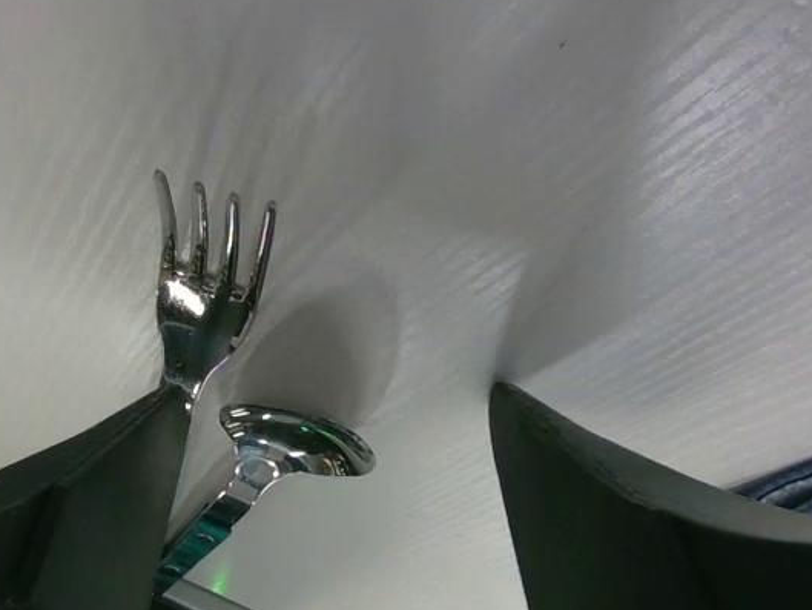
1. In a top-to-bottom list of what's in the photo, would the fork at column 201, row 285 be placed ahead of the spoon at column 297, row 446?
yes
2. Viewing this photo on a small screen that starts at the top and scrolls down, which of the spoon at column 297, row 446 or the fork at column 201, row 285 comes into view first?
the fork
